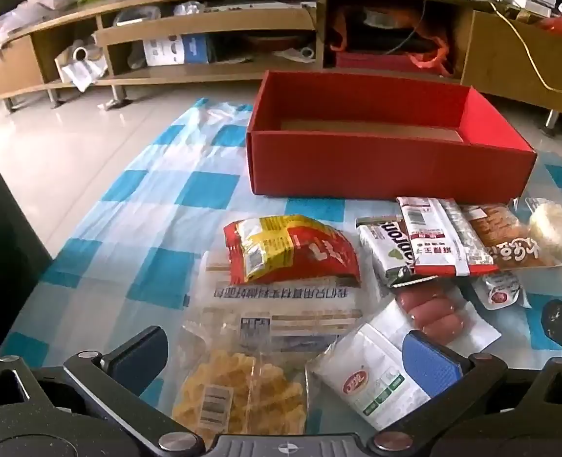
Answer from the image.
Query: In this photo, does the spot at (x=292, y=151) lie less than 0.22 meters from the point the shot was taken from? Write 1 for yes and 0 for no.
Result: 0
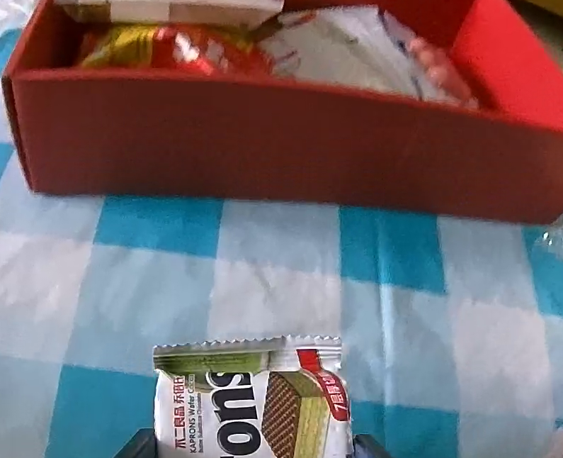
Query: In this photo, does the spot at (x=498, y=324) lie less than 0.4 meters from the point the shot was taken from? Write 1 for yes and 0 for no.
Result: 1
